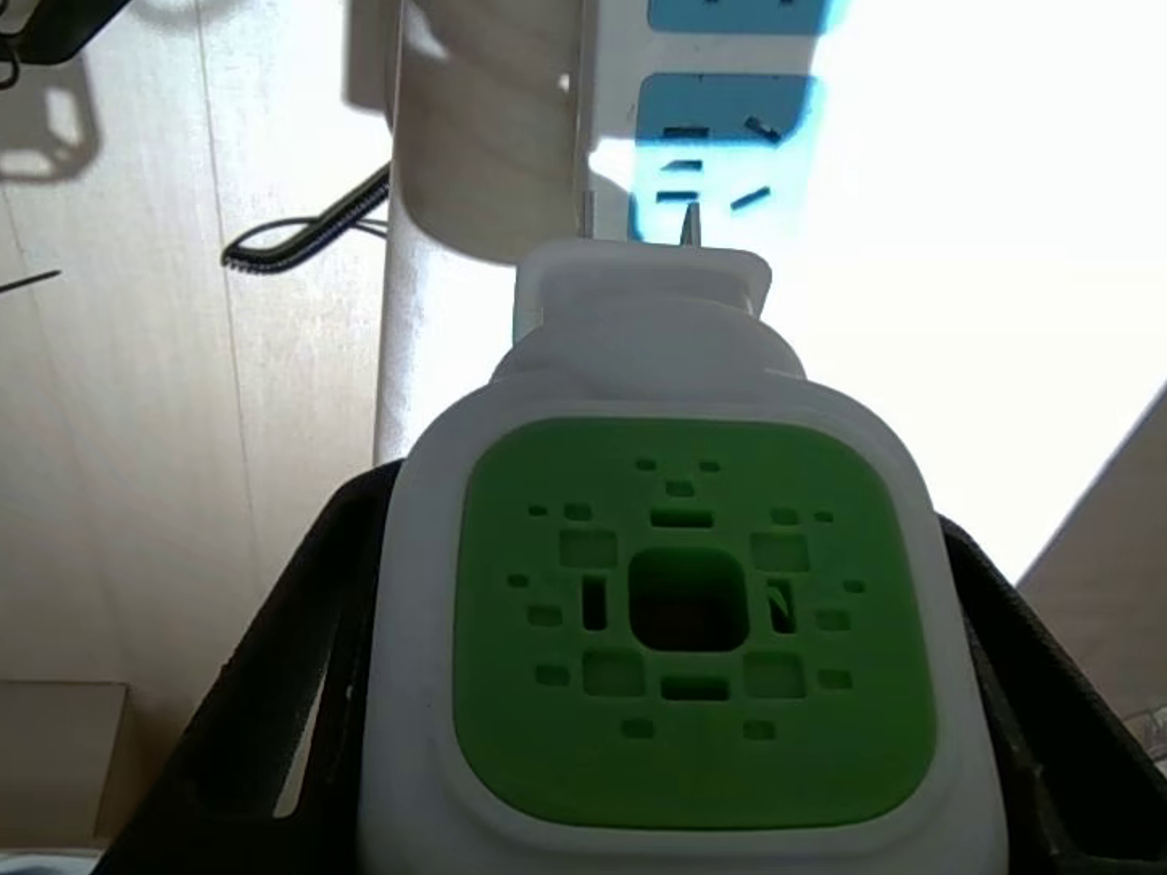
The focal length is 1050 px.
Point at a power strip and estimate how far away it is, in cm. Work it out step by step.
Position in the image: (703, 111)
Edge pixels: (581, 95), (828, 115)
Apparent span = √((828 - 581)² + (115 - 95)²) = 248 px
Actual span ≈ 5.3 cm
Depth = focal length × actual span / apparent span = 1050 × 5.3 / 248 = 22.4 cm
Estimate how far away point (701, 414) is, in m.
0.092
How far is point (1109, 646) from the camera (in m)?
0.377
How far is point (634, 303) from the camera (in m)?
0.110
